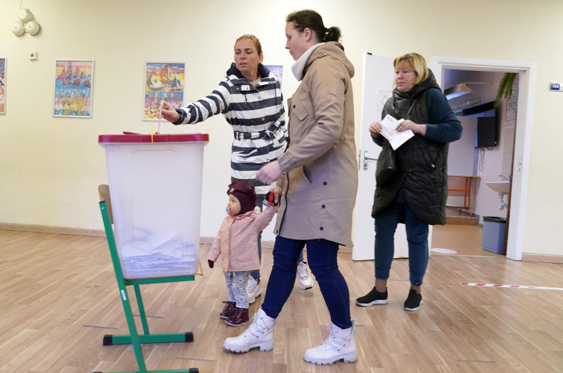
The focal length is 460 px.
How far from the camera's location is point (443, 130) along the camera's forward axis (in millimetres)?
2508

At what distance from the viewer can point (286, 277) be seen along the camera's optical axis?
73.9 inches

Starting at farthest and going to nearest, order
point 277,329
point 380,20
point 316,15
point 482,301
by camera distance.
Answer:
1. point 380,20
2. point 482,301
3. point 277,329
4. point 316,15

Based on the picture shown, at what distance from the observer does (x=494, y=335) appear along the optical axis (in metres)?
2.38

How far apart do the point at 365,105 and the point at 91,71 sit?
2.79m

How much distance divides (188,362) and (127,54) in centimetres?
368

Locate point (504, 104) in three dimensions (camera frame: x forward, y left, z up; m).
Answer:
(7.19, -3.47, 1.28)

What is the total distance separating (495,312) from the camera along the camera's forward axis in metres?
2.78

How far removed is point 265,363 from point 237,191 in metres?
0.79

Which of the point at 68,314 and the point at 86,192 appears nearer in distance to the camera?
the point at 68,314

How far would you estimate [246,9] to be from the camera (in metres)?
4.61

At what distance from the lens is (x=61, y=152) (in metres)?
4.79

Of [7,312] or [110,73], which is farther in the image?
[110,73]

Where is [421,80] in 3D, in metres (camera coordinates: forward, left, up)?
(2.60, -0.79, 0.60)

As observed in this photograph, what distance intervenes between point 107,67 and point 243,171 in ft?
9.35

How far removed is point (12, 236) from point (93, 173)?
96 centimetres

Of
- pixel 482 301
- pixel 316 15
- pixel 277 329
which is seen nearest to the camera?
pixel 316 15

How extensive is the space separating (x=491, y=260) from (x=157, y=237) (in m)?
3.87

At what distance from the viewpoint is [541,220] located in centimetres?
466

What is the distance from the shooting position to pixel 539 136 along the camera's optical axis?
4.62 meters

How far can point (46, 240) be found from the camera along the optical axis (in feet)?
14.4

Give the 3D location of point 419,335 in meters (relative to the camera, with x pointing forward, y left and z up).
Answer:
(2.31, -0.69, -0.75)

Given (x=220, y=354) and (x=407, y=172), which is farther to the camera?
(x=407, y=172)
